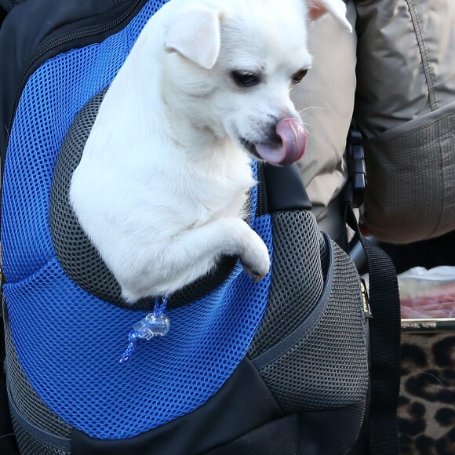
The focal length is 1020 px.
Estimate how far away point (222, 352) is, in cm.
63.5
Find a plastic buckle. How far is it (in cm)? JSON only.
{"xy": [355, 169], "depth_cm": 78.2}
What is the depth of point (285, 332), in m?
0.636
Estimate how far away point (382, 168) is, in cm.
80.9
